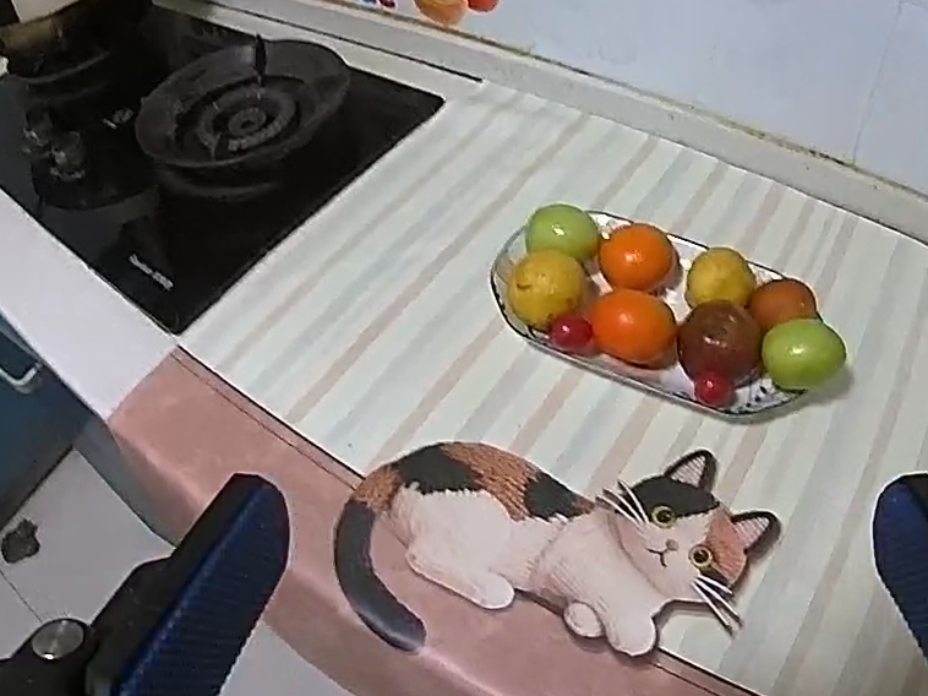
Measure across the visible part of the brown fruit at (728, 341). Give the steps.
True size ≈ 6.1 cm
Endpoints: (677, 337), (760, 344)
Size in pixels = √((760 − 677)² + (344 − 337)²) = 83 px
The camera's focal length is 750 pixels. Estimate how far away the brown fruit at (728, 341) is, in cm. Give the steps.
Distance = focal length × true size ÷ size in pixels = 750 × 6.1 ÷ 83 = 55.1 cm
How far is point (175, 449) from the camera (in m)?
0.514
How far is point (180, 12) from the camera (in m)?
1.009
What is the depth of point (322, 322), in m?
0.608
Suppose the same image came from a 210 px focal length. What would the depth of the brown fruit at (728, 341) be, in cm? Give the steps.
Distance = focal length × true size ÷ size in pixels = 210 × 6.1 ÷ 83 = 15.4 cm
